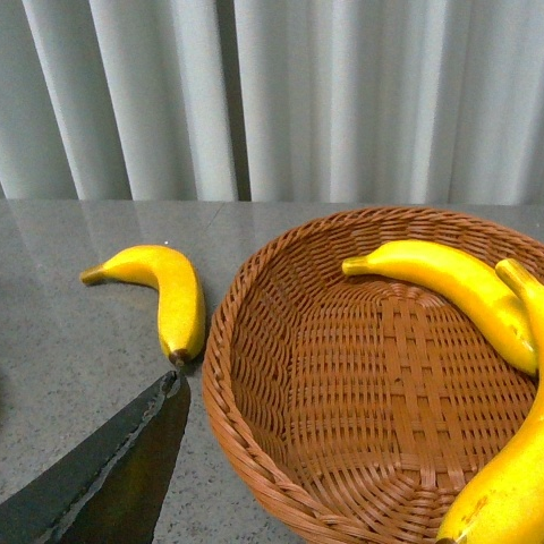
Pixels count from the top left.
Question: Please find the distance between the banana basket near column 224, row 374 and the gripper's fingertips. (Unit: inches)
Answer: 6.0

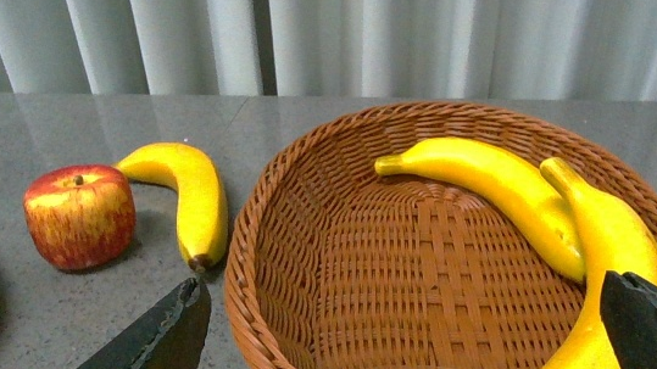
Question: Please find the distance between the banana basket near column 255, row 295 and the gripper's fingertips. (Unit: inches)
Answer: 5.8

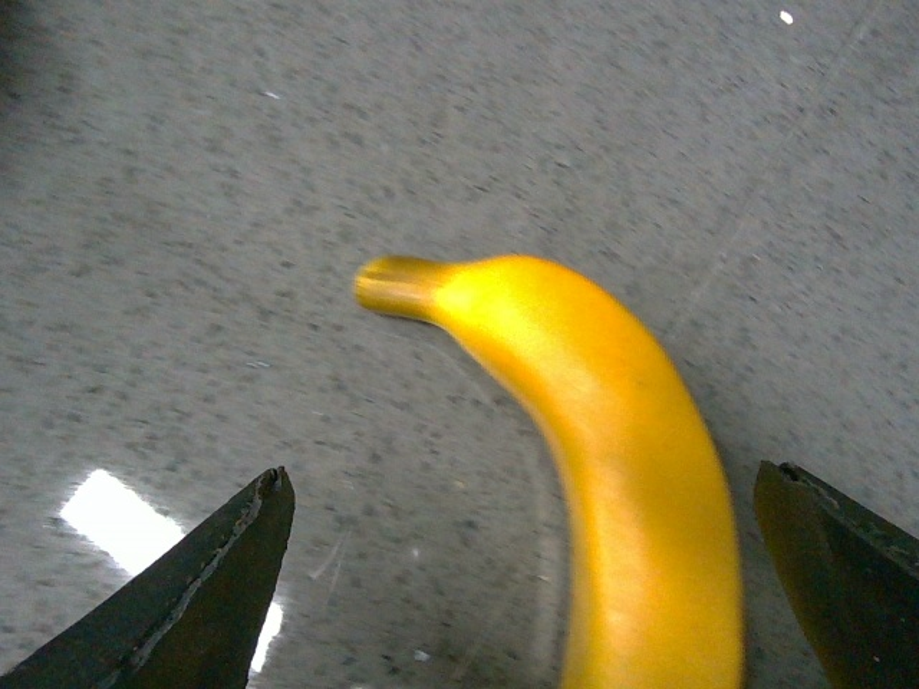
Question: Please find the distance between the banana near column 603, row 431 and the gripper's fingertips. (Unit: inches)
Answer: 1.5

